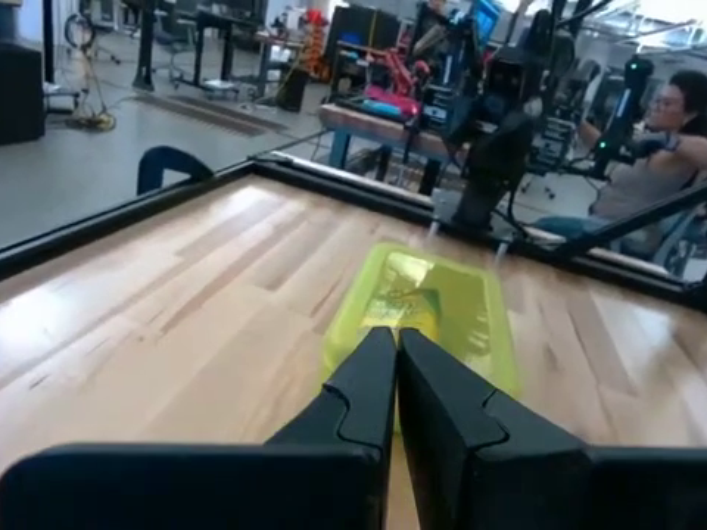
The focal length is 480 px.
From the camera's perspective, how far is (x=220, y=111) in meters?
4.51

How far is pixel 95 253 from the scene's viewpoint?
0.44 meters

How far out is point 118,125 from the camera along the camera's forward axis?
344.2 cm

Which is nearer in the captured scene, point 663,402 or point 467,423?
point 467,423

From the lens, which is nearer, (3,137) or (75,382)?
(75,382)

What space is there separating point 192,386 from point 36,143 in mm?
3117

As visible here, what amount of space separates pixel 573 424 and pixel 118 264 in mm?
415

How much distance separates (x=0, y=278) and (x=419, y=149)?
139.2 centimetres

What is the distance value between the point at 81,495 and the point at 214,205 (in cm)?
60.6

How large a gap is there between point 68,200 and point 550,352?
7.761ft

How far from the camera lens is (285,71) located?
4559mm

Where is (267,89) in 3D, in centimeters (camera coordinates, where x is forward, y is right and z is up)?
(470.8, -84.5, 173.0)

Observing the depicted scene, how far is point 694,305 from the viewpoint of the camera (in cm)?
67.0

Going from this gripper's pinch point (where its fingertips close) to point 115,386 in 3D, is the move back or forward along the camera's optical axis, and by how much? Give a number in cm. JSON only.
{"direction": "forward", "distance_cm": 20.0}

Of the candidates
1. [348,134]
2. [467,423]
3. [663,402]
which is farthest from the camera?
[348,134]

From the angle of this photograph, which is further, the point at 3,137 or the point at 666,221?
the point at 3,137

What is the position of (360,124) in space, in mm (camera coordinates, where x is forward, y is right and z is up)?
(1671, 24, 491)

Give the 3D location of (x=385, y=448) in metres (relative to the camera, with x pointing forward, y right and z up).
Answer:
(0.058, 0.004, -0.023)

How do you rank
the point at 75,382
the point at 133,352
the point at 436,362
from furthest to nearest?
the point at 133,352 → the point at 75,382 → the point at 436,362

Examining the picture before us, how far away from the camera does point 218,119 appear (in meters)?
4.21

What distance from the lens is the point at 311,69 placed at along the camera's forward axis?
173.39 inches

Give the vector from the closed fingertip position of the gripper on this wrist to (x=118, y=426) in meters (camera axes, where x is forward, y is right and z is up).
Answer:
(0.173, -0.151, -0.076)

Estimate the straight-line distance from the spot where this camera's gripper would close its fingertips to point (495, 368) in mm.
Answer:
265

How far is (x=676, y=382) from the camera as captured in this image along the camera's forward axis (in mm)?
476

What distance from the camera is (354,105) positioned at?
70.52 inches

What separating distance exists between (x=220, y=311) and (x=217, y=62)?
494.1 centimetres

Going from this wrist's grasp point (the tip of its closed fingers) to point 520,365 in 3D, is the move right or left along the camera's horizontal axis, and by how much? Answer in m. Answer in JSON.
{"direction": "right", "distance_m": 0.144}
